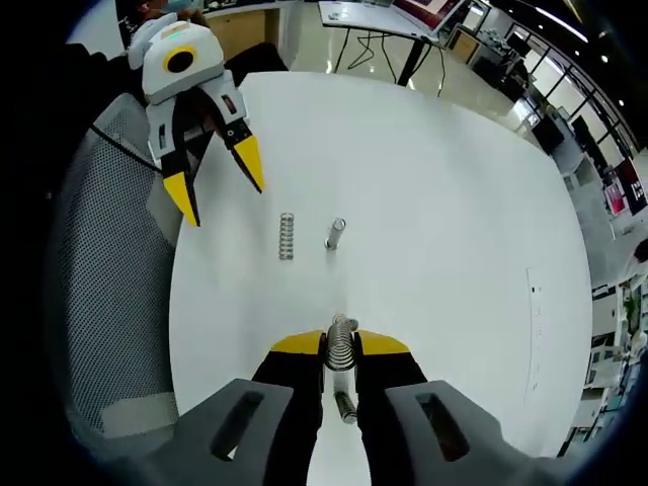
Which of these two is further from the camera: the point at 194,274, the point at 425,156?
point at 425,156
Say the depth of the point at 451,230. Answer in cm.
27.8
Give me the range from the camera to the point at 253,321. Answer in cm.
20.7
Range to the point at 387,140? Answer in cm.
32.1
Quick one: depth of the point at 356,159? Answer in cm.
29.7
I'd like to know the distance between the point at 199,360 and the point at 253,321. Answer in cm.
8.7
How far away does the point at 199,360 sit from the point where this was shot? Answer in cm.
18.0
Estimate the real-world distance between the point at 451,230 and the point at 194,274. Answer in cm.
34.5
